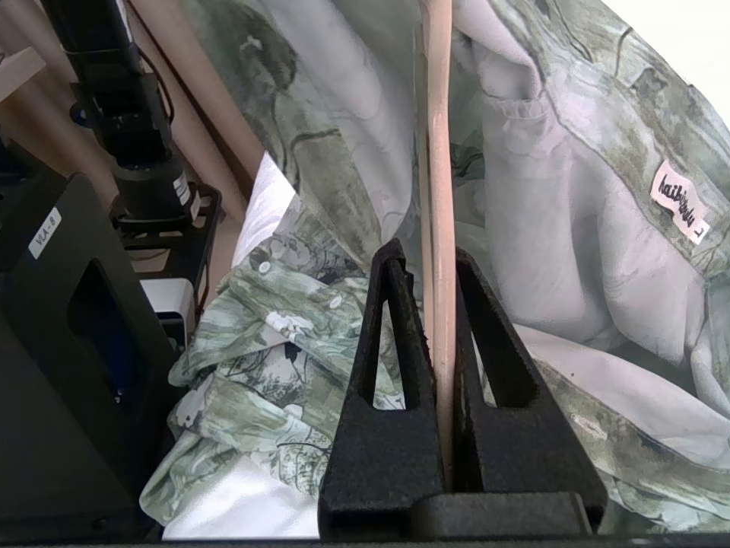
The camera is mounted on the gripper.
1. For the spot at pixel [699, 71] and the spot at pixel [88, 492], whose distance to the camera is larger?
the spot at pixel [699, 71]
2. Give me the depth of the spot at pixel [198, 222]. [centimeters]
70.4 centimetres
3. Which of the spot at pixel [213, 316] and the spot at pixel [188, 520] is at the greater distance from the camera?
the spot at pixel [213, 316]
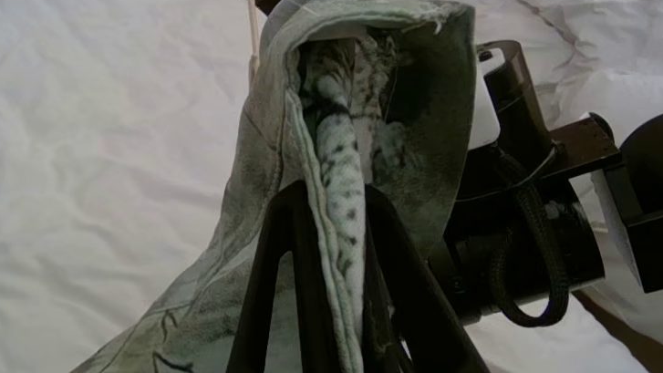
4. For the spot at pixel [109, 326] and the spot at pixel [518, 150], whose distance to the camera is larger?
the spot at pixel [109, 326]
5. Give me the depth of the spot at pixel [62, 222]. [centimeters]
53.1 centimetres
6. Which of the spot at pixel [86, 339] and the spot at pixel [80, 223] is at the greater distance from the camera?
the spot at pixel [80, 223]
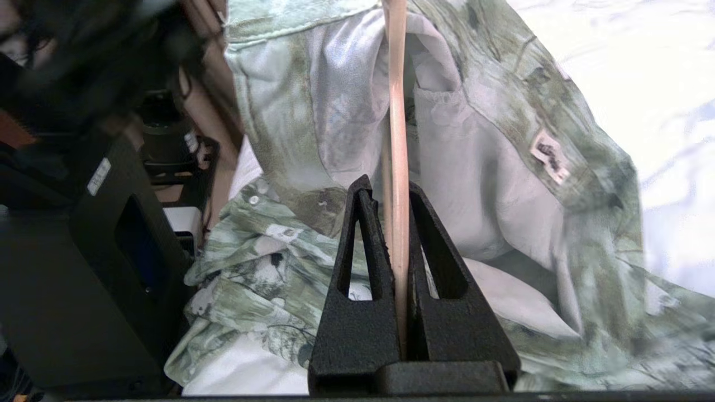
7. For the spot at pixel [168, 203] and the spot at pixel [119, 186], whose distance to the camera is larger?
the spot at pixel [168, 203]
8. Give me the depth of the spot at pixel [202, 379]. [centimeters]
35.9 centimetres
9. Which of the spot at pixel [37, 363] and the spot at pixel [44, 179] is at the greater distance from the camera?
the spot at pixel [37, 363]
